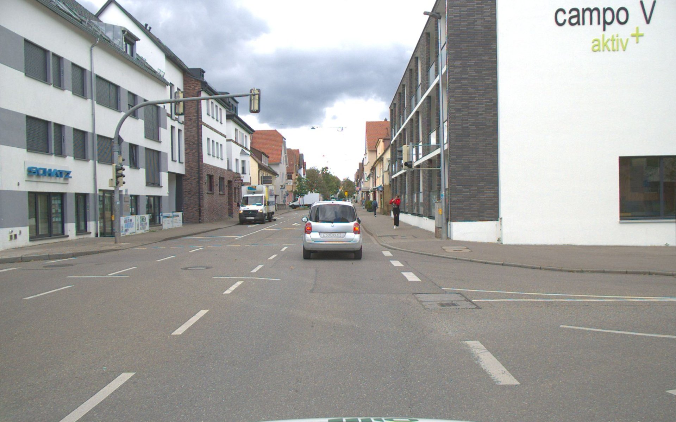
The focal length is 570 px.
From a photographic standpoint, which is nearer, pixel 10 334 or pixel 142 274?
pixel 10 334

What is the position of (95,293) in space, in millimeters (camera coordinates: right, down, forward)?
(-4306, 1430, 9871)

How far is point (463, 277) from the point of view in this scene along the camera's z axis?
1184 centimetres

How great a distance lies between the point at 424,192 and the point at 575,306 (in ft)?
68.6

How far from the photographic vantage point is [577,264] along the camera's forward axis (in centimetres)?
1481

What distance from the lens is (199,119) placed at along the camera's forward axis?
140 feet

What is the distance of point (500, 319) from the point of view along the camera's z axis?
7.45 metres

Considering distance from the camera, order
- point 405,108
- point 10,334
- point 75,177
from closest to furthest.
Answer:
1. point 10,334
2. point 75,177
3. point 405,108

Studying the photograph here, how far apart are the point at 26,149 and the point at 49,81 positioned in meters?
3.45

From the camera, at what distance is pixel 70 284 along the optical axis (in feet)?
37.4

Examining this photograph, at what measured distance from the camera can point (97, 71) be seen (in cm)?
2761

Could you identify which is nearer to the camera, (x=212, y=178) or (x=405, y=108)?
(x=405, y=108)

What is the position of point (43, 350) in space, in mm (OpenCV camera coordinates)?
(-3156, 1428, 5971)

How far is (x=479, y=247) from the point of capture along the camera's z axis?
730 inches

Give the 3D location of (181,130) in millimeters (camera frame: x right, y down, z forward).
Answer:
(-11943, -5427, 41915)

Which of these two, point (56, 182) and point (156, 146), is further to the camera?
point (156, 146)

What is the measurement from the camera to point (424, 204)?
95.2 ft

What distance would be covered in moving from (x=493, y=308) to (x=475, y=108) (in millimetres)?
13829

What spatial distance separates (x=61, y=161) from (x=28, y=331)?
62.7 feet

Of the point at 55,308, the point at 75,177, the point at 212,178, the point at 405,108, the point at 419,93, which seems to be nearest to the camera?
the point at 55,308

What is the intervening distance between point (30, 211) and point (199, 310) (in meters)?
16.8

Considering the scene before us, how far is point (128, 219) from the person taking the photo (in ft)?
90.9

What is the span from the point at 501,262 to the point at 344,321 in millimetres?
9316
